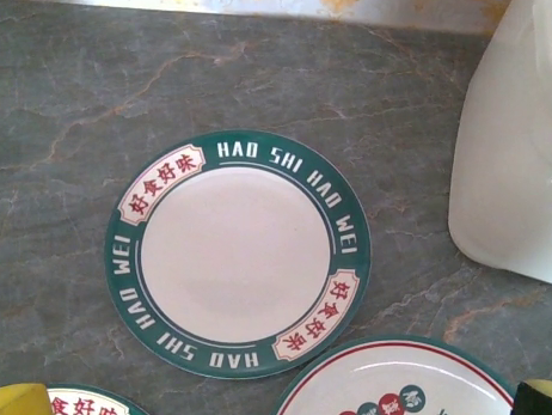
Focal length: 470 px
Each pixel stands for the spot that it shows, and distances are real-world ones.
The distance of pixel x=139, y=285 from pixel x=253, y=47 is about 23.3 centimetres.
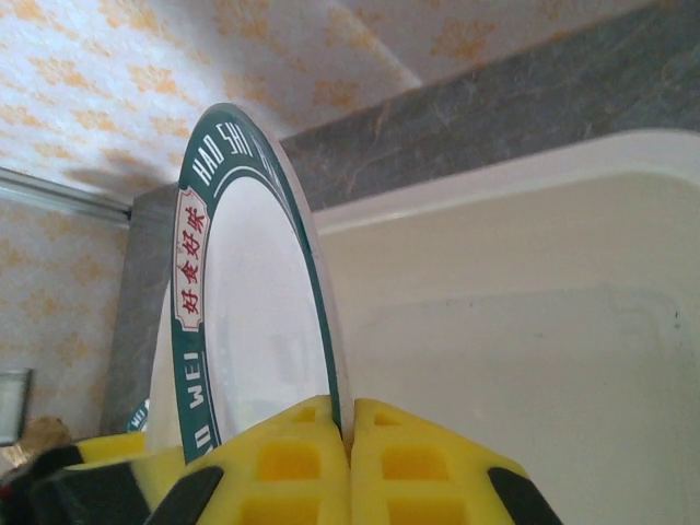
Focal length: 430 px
The distance of pixel x=561, y=125 from pixel x=101, y=406 is about 83.6 centimetres.
